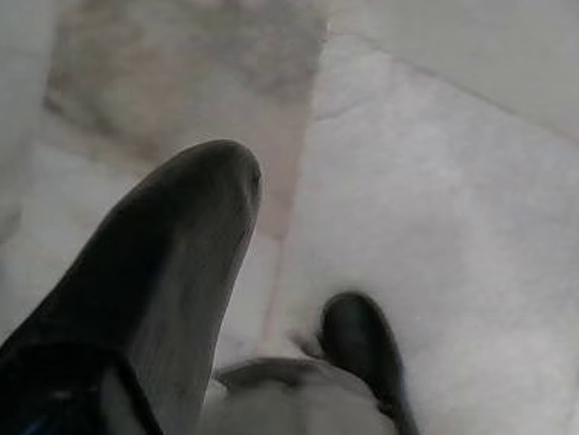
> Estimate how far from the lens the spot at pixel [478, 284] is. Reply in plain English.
The depth of the spot at pixel [478, 284] is 60.8 centimetres.
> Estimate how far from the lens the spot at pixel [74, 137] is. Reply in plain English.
The depth of the spot at pixel [74, 137] is 71.0 centimetres.
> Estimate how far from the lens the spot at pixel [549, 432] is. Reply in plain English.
The depth of the spot at pixel [549, 432] is 59.2 centimetres.
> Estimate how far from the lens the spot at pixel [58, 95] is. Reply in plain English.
The depth of the spot at pixel [58, 95] is 71.7 centimetres.
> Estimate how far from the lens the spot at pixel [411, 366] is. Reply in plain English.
The depth of the spot at pixel [411, 366] is 62.2 centimetres.
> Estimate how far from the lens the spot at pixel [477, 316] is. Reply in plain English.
The depth of the spot at pixel [477, 316] is 60.8 centimetres.
